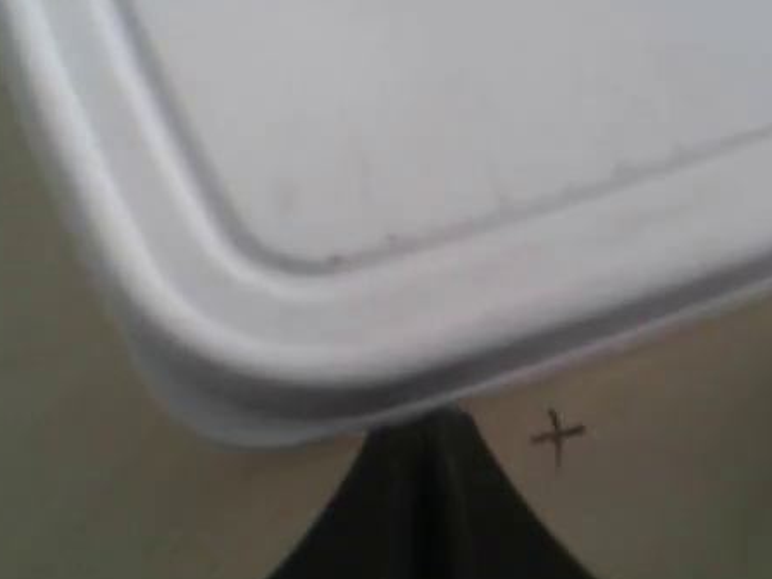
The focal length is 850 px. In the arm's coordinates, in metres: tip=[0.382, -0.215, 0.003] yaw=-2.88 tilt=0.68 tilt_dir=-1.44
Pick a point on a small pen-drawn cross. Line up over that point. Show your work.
Small pen-drawn cross: pixel (559, 433)
Going straight down, the gripper lands at: (407, 484)
Error right in the picture ≈ 0.026 m
Error up in the picture ≈ 0.010 m
Picture right, in the arm's axes = (cos(yaw), sin(yaw)) = (cos(-2.88), sin(-2.88)) = (-0.966, -0.259)
Picture up, in the arm's axes = (-sin(yaw), cos(yaw)) = (0.259, -0.966)
Move = error right × picture right + error up × picture up = 0.026 × (-0.966, -0.259) + 0.010 × (0.259, -0.966) = (-0.023, -0.016) m
New position = tip + move = (0.382, -0.215) + (-0.023, -0.016) = (0.359, -0.231) m
Distance to move = √((-0.023)² + (-0.016)²) = 0.028 m
Lined up before the move (within 0.02 m)? 0.028 ≥ 0.02, so no
